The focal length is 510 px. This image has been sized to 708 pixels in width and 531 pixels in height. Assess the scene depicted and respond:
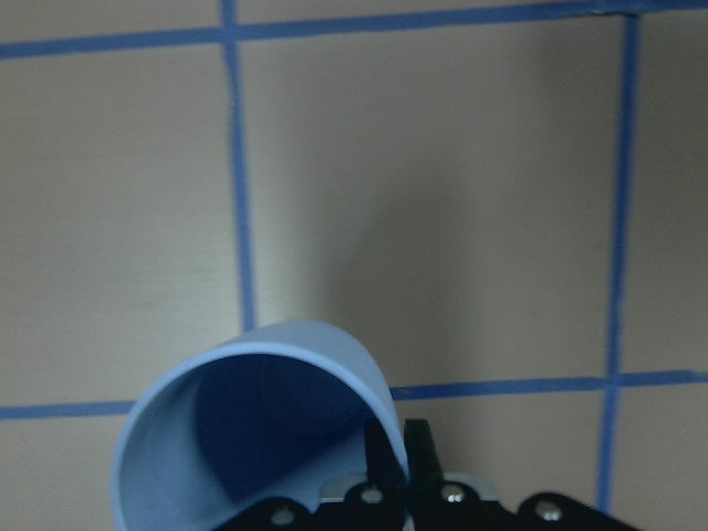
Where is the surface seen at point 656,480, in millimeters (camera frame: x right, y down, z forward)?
(199, 141, 339)

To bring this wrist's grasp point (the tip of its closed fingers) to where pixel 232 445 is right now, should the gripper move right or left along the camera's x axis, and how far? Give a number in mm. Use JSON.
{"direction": "left", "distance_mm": 61}

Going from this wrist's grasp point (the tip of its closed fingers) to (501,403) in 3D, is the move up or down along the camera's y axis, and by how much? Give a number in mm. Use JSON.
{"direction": "down", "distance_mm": 30}

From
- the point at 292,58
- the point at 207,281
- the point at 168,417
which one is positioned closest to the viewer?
the point at 168,417

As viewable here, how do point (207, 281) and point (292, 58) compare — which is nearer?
point (292, 58)

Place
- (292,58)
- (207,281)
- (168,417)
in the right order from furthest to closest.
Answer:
(207,281) > (292,58) > (168,417)

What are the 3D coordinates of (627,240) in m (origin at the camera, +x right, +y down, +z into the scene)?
(0.167, -0.017, 0.315)

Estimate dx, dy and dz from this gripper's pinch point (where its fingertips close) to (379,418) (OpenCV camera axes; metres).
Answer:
(-0.006, -0.016, -0.021)

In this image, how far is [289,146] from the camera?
31.1 centimetres

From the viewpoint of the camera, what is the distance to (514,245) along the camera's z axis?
317mm

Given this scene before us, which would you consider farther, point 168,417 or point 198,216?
point 198,216

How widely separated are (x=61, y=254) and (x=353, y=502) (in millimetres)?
288

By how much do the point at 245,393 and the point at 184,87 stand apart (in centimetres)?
19.2

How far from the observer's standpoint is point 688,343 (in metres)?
0.325

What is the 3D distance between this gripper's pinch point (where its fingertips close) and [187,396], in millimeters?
75

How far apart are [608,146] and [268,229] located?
0.212m

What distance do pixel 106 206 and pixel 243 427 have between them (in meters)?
0.185

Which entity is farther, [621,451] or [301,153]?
[621,451]

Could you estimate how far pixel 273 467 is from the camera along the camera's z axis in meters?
0.206

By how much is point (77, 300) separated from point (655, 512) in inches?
15.94

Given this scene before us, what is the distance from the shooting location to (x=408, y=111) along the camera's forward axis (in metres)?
0.306

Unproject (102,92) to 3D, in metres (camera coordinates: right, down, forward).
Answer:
(-0.153, -0.105, 0.308)

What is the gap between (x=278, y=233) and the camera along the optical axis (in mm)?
319

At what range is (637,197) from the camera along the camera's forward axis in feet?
1.022

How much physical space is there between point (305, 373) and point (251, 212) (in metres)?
0.126

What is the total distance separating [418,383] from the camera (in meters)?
0.331

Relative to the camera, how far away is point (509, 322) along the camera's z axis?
0.324 meters
